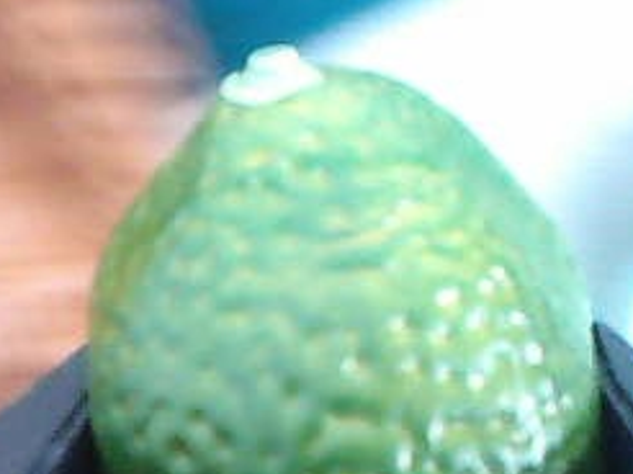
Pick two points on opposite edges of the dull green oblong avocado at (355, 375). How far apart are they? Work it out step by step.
Actual span ≈ 4.1 cm
Edge pixels: (92, 391), (593, 361)
Span in pixels = √((593 − 92)² + (391 − 361)²) = 502 px
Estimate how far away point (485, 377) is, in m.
0.087
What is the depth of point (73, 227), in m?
0.245
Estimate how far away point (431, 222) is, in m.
0.091
